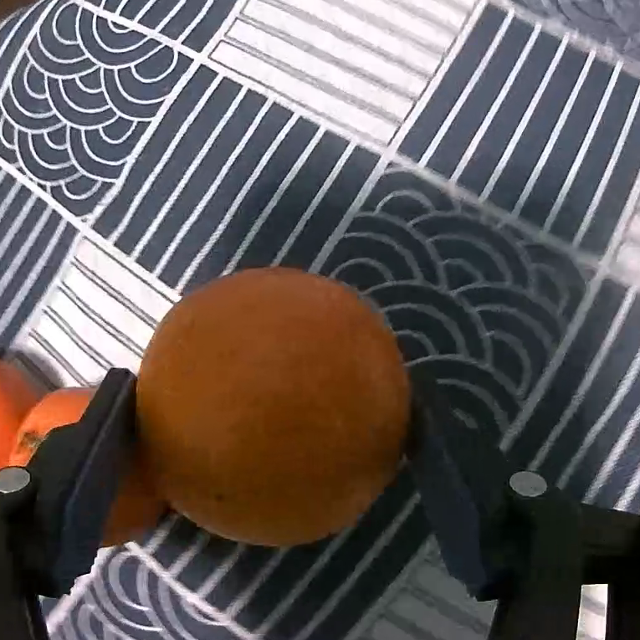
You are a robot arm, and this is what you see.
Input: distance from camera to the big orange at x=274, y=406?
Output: Approx. 3.5 inches
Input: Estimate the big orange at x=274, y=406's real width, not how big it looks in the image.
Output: Approx. 2.2 inches
